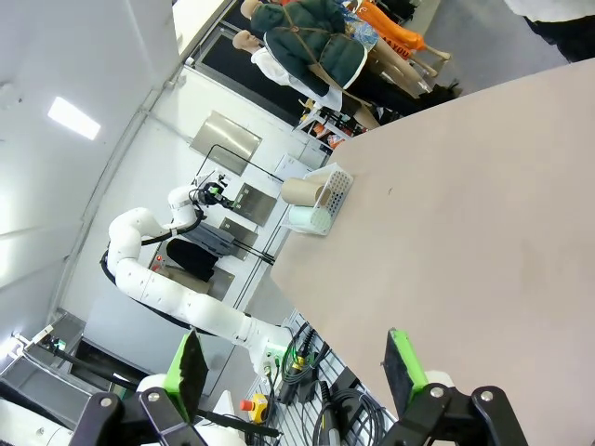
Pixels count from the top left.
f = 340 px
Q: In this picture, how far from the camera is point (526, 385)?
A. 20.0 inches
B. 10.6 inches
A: B
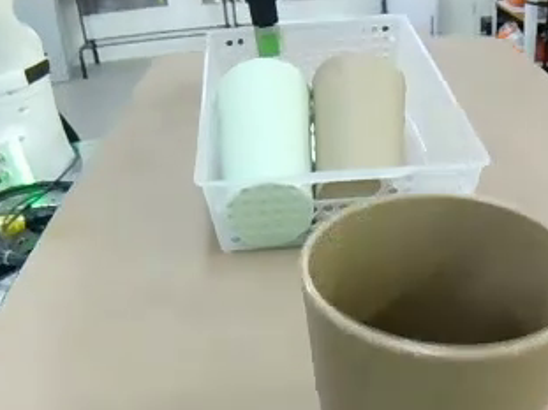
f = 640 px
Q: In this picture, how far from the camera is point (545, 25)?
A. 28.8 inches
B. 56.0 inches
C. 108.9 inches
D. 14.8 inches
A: C
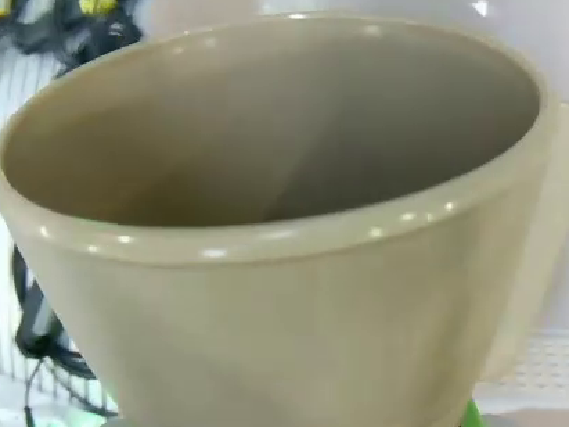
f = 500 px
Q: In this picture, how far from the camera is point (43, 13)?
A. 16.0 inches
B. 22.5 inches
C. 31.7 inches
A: B
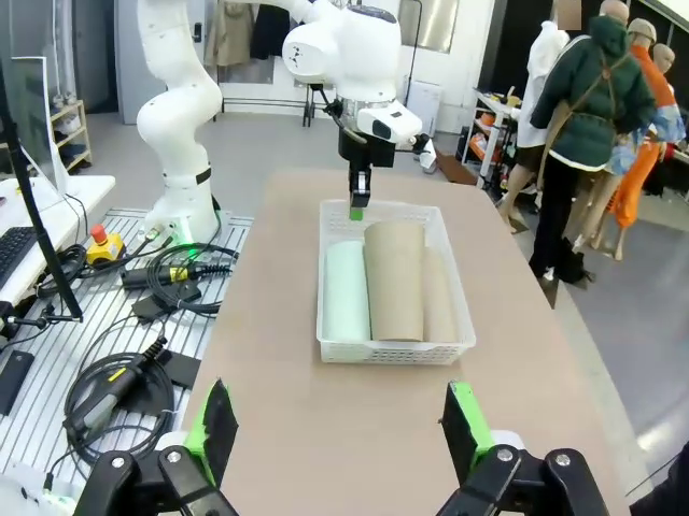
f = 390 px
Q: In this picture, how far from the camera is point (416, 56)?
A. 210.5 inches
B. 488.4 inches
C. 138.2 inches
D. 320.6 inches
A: C
